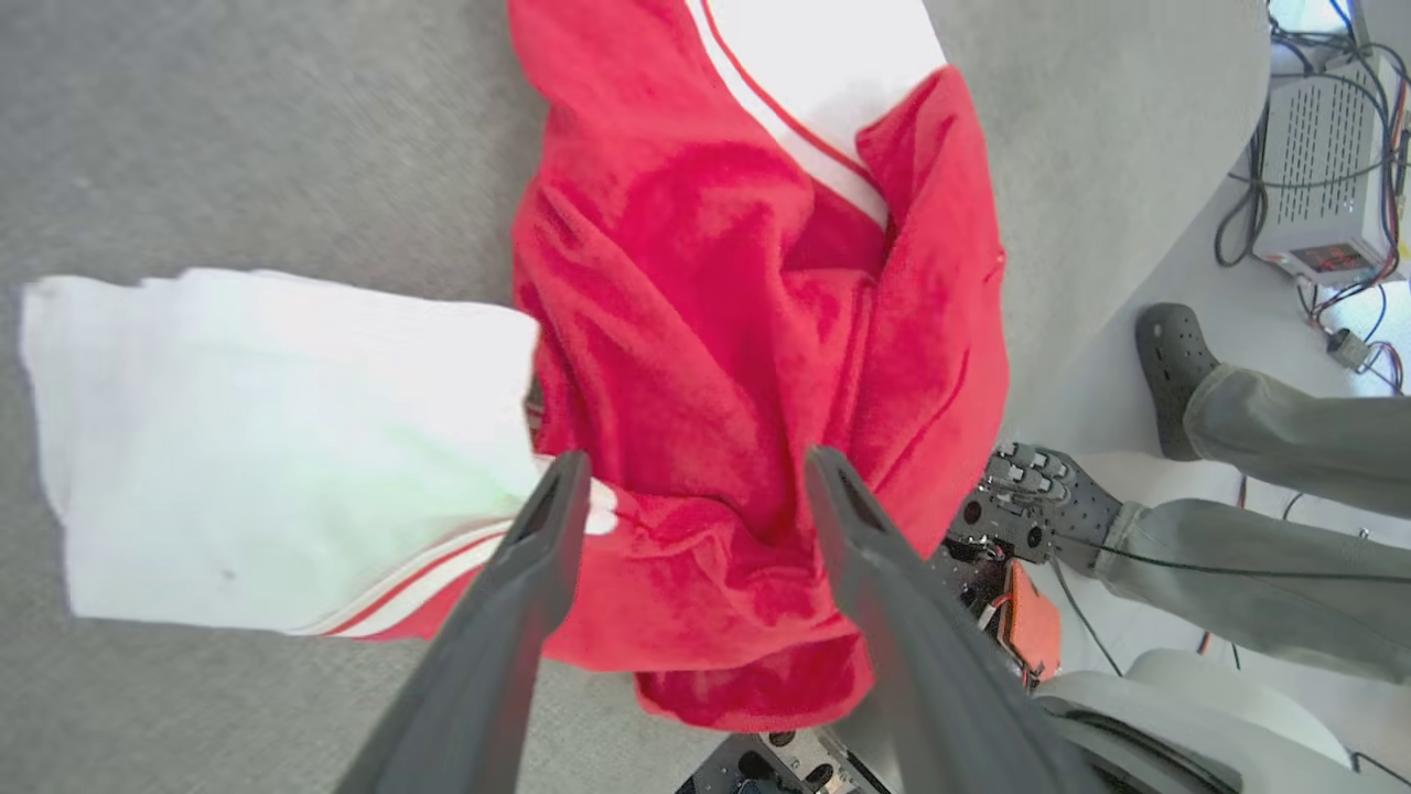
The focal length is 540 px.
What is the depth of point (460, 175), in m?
0.158
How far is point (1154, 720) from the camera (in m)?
0.272
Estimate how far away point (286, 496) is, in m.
0.144
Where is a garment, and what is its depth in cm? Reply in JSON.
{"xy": [762, 257], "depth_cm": 15.5}
